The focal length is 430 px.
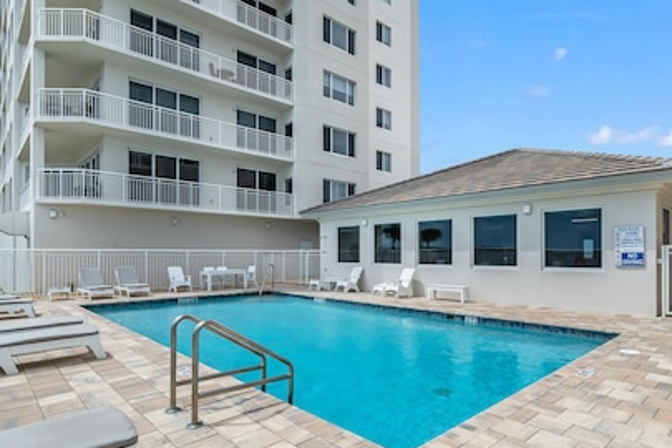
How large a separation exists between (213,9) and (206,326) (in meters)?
18.1

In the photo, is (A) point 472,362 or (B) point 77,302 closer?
(A) point 472,362

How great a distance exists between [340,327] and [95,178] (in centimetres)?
1080

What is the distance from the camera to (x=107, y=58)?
53.5 feet

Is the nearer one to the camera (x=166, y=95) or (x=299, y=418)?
(x=299, y=418)

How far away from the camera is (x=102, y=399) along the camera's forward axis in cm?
453

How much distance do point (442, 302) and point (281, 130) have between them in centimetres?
1275

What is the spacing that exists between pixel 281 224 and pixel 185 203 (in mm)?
4817

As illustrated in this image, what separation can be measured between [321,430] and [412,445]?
118 cm

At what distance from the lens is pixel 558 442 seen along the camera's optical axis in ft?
9.89

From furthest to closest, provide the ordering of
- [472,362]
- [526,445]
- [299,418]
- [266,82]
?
[266,82] > [472,362] > [299,418] > [526,445]

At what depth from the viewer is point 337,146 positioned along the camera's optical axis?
862 inches

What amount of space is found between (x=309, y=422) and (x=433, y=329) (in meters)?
6.14

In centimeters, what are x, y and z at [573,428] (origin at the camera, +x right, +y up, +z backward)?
(197, -170, -323)

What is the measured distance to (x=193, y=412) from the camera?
12.1ft

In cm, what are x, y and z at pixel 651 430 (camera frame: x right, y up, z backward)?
(259, -169, -313)

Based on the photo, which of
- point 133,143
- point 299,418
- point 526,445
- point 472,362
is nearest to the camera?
point 526,445

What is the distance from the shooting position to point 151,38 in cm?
1717

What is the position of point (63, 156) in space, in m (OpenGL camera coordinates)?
(-11.20, 2.70, -19.87)

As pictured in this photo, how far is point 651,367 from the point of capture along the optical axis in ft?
15.9

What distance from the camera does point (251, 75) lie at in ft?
64.9

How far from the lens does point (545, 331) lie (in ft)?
26.6

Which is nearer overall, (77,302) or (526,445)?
(526,445)
